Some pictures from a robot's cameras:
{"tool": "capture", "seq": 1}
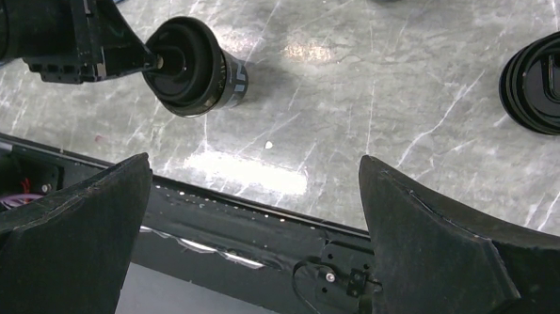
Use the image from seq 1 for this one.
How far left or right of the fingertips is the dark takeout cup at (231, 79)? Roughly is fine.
Left: 3 cm
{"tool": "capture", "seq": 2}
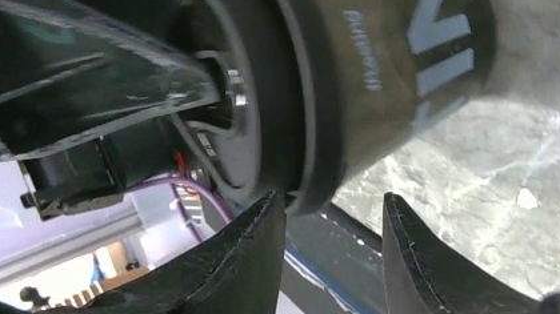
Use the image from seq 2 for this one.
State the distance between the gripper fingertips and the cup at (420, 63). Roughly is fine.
About 6 cm
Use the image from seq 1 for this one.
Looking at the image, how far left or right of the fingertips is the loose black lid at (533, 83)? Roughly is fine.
Right: 24 cm
